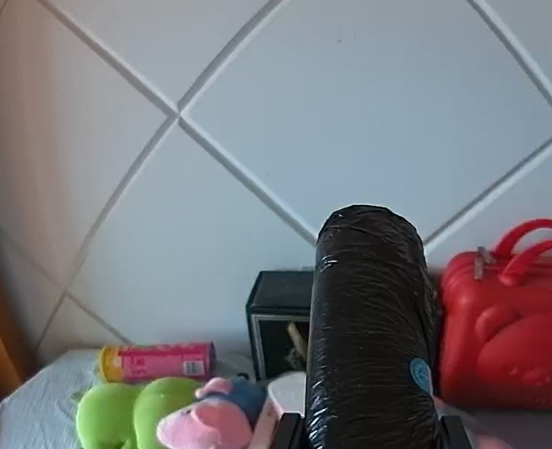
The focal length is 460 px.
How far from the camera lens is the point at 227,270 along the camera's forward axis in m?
0.780

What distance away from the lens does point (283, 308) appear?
645mm

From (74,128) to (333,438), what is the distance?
756mm

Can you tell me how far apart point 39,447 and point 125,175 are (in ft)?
1.555

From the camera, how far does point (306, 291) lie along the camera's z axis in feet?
2.218

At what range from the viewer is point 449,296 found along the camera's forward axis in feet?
1.982

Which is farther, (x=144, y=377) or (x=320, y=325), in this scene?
(x=144, y=377)

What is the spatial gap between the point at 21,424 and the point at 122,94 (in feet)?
1.924

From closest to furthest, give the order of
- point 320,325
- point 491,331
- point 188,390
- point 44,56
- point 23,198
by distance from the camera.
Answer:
point 320,325 < point 491,331 < point 188,390 < point 44,56 < point 23,198

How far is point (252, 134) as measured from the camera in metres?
0.684

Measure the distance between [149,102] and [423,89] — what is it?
1.344 feet

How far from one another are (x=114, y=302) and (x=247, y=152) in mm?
398

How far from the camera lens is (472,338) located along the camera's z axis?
571 millimetres

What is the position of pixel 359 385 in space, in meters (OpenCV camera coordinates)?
(0.020, 0.039, 0.105)

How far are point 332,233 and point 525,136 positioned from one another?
0.588 m

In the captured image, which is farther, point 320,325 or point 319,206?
point 319,206

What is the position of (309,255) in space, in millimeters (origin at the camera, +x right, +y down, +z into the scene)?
(54, 50, 744)

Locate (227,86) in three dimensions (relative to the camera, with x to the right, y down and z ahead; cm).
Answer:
(-7.7, -20.5, 66.3)

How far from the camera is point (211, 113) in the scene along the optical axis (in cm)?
68.2

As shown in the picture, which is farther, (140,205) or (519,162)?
(140,205)

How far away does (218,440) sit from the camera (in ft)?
1.650

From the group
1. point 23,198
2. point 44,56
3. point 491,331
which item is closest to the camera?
point 491,331

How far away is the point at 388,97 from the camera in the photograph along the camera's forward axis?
62.9 centimetres
